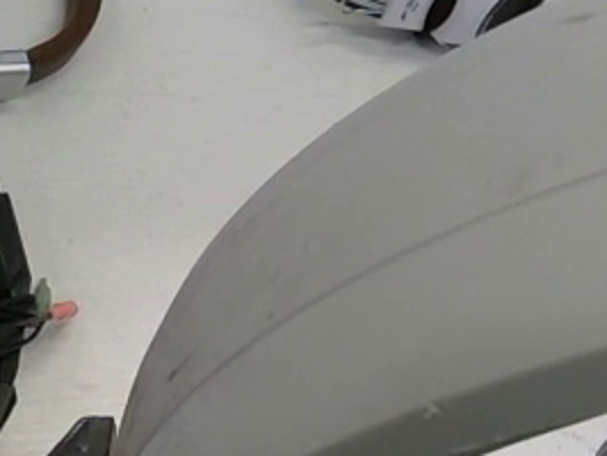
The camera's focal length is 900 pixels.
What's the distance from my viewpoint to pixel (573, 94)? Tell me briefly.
Approximately 2.8 in.

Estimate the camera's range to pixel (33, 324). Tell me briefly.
16.1 in from the camera.

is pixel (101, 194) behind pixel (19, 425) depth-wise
Yes

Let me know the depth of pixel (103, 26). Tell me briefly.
21.5 in, roughly.

